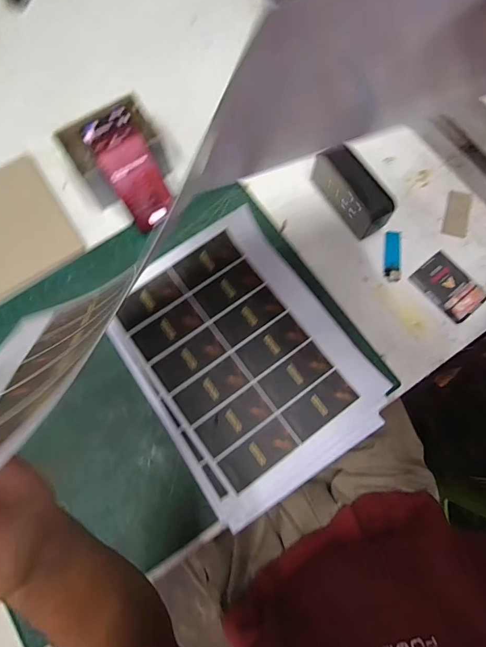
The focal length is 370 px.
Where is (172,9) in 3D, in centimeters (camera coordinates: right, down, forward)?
(-13.6, -60.1, 71.9)

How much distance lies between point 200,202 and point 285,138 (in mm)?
167

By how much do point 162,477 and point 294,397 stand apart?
0.696 feet

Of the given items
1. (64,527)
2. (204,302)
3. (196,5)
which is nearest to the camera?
(64,527)

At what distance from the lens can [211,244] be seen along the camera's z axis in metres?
0.509

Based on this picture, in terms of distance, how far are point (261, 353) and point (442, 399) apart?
0.848 m

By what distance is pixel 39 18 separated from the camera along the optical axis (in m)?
0.732

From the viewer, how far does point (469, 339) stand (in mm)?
539

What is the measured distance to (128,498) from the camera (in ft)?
1.593

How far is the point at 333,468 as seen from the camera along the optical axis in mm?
576

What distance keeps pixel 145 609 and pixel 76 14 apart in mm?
986

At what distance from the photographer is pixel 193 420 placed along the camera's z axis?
0.453 meters

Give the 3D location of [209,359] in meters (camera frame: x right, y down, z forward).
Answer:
(-0.043, 0.047, 0.475)

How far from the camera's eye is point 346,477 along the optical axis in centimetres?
56.2

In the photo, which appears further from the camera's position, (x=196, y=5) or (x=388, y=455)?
(x=196, y=5)

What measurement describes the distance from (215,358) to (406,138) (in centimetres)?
49.6

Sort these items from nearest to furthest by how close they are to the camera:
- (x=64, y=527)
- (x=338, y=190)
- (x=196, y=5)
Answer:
(x=64, y=527) → (x=338, y=190) → (x=196, y=5)

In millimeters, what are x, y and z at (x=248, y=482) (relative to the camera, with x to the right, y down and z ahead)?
(7, 192, 436)

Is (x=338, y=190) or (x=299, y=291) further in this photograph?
(x=338, y=190)

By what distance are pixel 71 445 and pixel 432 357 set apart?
0.524 meters

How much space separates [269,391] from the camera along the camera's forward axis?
18.26 inches

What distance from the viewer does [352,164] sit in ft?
1.769

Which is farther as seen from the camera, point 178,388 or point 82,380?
point 82,380
